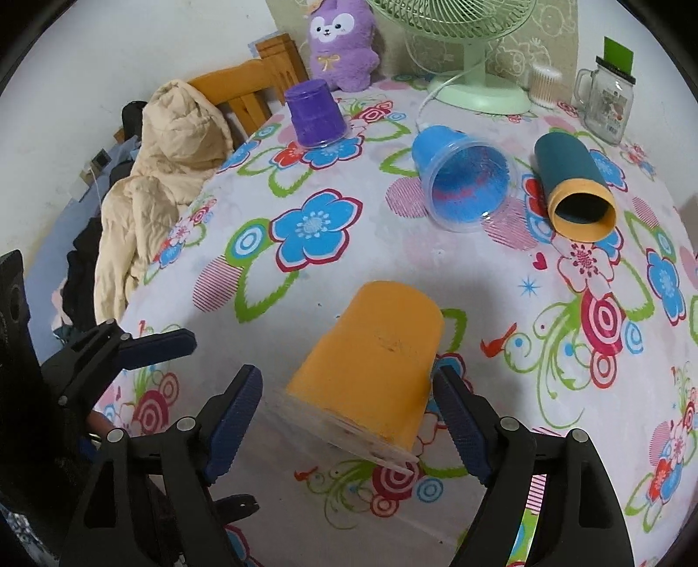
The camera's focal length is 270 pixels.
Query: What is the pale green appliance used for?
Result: blowing air to cool people
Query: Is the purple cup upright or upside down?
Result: upside down
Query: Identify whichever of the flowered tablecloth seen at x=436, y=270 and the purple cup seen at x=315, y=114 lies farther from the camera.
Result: purple cup
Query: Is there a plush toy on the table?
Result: Yes, there is a purple plush toy at the back of the table.
